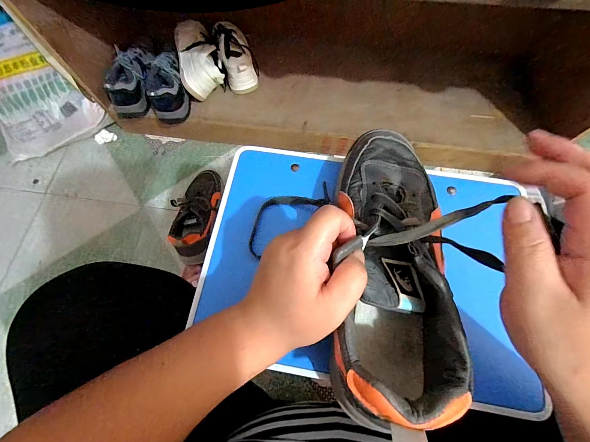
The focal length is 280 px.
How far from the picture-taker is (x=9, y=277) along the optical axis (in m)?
0.740

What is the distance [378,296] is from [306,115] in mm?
669

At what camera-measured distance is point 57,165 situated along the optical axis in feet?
2.776

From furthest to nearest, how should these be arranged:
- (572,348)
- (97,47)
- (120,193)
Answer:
(120,193) > (97,47) > (572,348)

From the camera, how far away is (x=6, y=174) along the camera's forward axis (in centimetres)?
83.5

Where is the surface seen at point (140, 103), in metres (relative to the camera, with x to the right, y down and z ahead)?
(-0.417, -0.318, 0.744)

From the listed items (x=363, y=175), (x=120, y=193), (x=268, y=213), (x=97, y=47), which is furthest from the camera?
(x=120, y=193)

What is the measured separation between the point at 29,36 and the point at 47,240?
0.500 meters

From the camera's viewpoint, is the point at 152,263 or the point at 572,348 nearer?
the point at 572,348

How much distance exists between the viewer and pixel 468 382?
17.8cm

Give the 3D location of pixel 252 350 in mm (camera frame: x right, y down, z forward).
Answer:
(-29, 89, 188)

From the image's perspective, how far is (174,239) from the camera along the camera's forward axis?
2.109ft

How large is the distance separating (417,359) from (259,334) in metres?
0.143

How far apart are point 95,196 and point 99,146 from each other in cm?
16.8

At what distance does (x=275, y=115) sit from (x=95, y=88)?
478mm

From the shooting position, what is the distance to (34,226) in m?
0.786

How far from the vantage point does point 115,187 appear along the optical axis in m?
0.820

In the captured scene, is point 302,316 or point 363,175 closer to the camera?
point 302,316

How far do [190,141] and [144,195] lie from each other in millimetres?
217

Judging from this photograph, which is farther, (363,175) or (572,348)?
(363,175)

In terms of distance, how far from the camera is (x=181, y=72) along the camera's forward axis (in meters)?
0.724

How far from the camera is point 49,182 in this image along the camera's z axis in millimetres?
837

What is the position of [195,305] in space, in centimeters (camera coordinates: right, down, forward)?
(-10.2, 8.7, 28.4)
